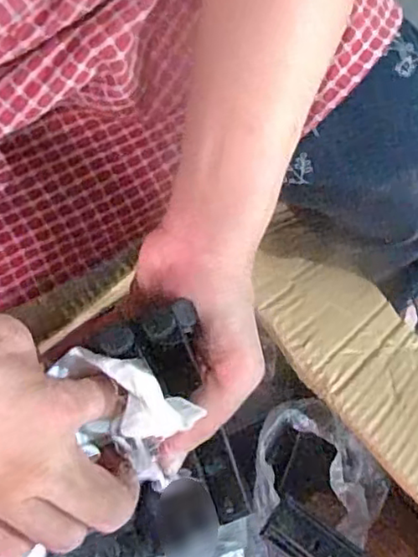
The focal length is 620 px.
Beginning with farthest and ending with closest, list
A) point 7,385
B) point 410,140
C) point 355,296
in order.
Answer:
point 355,296
point 410,140
point 7,385

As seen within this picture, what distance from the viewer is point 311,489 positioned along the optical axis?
1.490 ft

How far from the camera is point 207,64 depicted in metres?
0.330

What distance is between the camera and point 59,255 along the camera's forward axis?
0.411 meters

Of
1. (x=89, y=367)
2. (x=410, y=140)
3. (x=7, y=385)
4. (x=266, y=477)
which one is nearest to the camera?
(x=7, y=385)

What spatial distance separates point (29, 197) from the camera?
409 mm

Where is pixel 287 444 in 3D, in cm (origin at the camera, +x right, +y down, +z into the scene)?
(5.9, 12.4, 46.4)

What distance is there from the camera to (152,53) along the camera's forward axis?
36.0cm

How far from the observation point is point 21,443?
26.9 centimetres

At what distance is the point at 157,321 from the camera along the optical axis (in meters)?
0.341

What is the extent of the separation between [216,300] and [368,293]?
0.280 metres

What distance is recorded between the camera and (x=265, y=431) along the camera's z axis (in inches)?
18.26

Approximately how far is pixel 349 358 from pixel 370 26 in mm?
242

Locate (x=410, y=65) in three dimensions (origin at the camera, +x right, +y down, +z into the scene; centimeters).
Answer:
(12.5, -13.2, 37.7)

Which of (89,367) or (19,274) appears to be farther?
(19,274)

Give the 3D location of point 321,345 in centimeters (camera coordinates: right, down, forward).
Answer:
(8.4, 5.1, 46.3)

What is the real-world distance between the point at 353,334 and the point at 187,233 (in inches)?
9.01

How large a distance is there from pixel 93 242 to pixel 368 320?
0.824 feet

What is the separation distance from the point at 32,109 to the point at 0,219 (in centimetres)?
9.4

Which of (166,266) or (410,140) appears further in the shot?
(410,140)

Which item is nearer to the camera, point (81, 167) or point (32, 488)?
point (32, 488)

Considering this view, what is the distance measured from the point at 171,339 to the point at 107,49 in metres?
0.155

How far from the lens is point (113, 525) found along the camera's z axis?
0.973 ft
